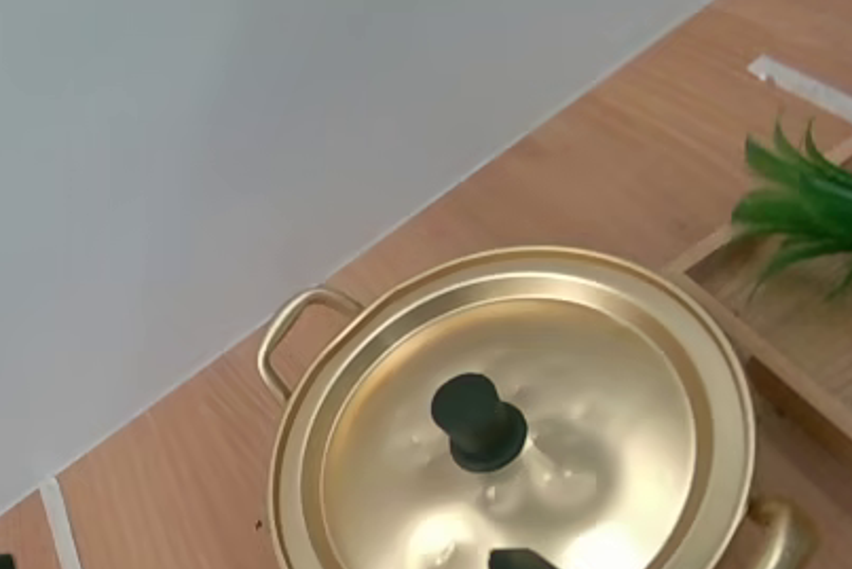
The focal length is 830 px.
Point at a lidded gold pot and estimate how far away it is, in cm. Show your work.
Position in the image: (294, 512)
Edges: (275, 545), (745, 377)
Apparent size = sqrt((745 - 275)**2 + (545 - 377)**2) = 499 px
Real size ~ 16.8 cm
Depth = focal length * real size / apparent size = 830 * 16.8 / 499 = 27.9 cm
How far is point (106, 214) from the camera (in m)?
0.395
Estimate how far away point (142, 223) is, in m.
0.406
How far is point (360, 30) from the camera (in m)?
0.388
